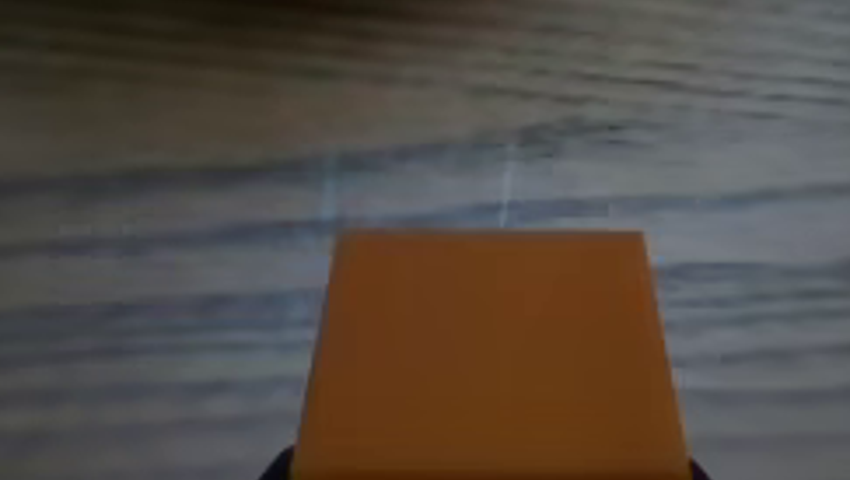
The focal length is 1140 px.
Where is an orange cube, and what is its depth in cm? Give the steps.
Location: (491, 464)
Opposite edges: (295, 471), (687, 471)
Size in pixels = 687 - 295 = 392 px
Actual size ~ 2.6 cm
Distance = focal length * actual size / size in pixels = 1140 * 2.6 / 392 = 7.6 cm
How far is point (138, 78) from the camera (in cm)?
15.2
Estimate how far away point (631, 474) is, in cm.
7.5
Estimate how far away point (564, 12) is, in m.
0.153
